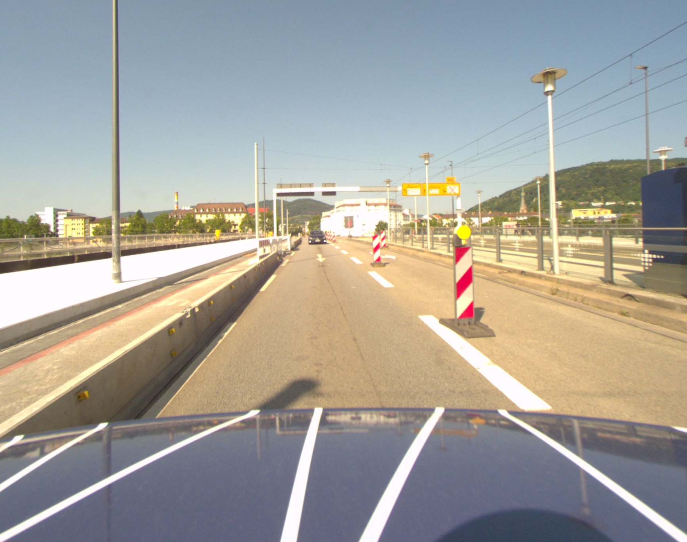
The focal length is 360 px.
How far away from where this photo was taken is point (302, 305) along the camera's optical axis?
7741mm

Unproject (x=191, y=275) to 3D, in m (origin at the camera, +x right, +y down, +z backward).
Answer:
(-5.66, 0.14, -12.88)

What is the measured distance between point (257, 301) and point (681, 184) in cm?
774

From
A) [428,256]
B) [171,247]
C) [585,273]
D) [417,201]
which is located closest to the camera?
[585,273]

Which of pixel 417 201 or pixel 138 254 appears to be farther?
pixel 417 201

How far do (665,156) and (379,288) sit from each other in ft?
54.7

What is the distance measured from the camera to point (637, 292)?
6.96 metres

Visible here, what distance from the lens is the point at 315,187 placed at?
173 ft

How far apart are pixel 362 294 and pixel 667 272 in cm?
540

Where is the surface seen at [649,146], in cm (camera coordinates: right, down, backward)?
(2088, -867, -2545)

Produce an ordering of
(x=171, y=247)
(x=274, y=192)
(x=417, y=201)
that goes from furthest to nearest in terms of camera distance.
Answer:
(x=417, y=201), (x=274, y=192), (x=171, y=247)

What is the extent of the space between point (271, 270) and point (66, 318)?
7410 millimetres

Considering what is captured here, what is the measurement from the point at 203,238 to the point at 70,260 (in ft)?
61.2

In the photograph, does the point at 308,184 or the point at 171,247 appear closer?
the point at 171,247

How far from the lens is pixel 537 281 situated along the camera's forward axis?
859cm

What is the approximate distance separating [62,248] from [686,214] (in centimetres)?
1875

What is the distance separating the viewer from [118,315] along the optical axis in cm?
749

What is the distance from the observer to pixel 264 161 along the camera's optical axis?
39125 millimetres

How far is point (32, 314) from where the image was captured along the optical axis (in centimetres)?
635

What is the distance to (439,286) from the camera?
959 centimetres

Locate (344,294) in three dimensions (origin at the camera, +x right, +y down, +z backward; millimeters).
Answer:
(-40, 534, -8924)

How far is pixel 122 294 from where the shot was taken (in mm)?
8317

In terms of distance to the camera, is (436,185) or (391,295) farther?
(436,185)
